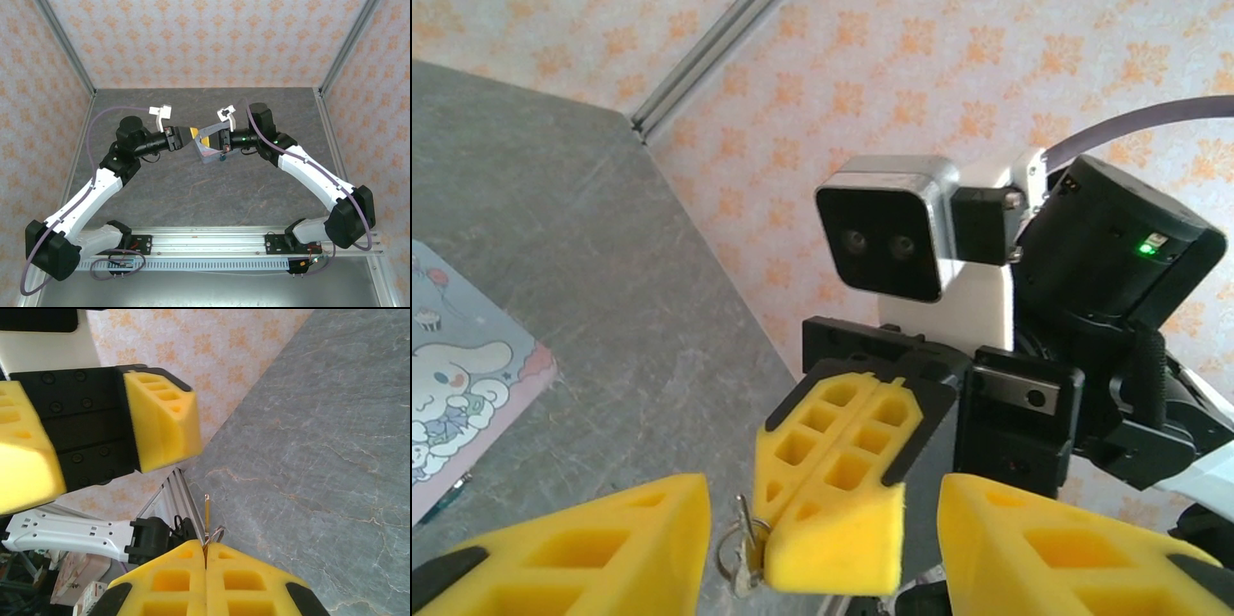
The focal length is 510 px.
Distance from camera: which is greater, the surface at (474, 556) or the surface at (456, 90)?
surface at (456, 90)
What is the range offset of the surface at (658, 382) behind the surface at (979, 429) in cm? Number only.
35.9
Compute the depth of the surface at (662, 432) in camera coordinates. In cm, please. Number only.
49.6
depth from camera for the surface at (996, 506)
In cm, please. Number only.
7.7
